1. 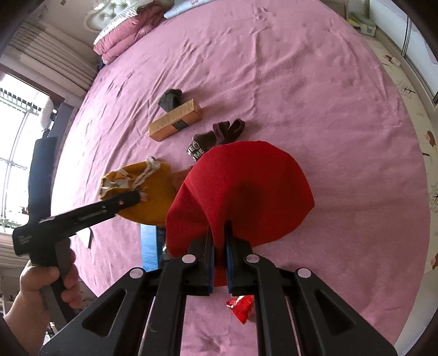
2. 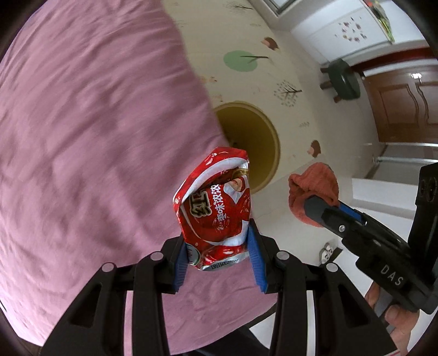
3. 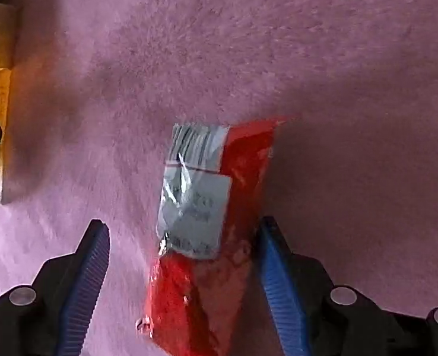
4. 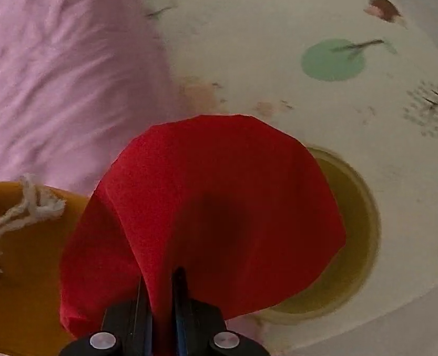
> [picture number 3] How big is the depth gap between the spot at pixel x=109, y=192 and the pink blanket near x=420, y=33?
Seen from the camera, the spot at pixel x=109, y=192 lies further off than the pink blanket near x=420, y=33 by about 5.8 cm.
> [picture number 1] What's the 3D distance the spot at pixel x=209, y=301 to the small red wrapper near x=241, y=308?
The real-world distance between the spot at pixel x=209, y=301 and the small red wrapper near x=241, y=308 is approximately 6.6 cm.
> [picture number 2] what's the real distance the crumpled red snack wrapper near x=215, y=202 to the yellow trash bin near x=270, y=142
In the real scene, the crumpled red snack wrapper near x=215, y=202 and the yellow trash bin near x=270, y=142 are separated by 49.4 cm, point to point.
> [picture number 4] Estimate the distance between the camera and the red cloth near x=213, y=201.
The red cloth near x=213, y=201 has a depth from the camera of 10.5 cm.
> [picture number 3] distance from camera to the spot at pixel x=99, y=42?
The distance from the camera to the spot at pixel x=99, y=42 is 14.3 cm.
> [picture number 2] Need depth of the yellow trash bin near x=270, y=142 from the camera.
The yellow trash bin near x=270, y=142 has a depth from the camera of 53.7 cm.
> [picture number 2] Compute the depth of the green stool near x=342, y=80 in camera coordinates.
The depth of the green stool near x=342, y=80 is 75.4 cm.
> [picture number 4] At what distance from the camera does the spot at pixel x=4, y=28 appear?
The depth at the spot at pixel x=4, y=28 is 40.1 cm.
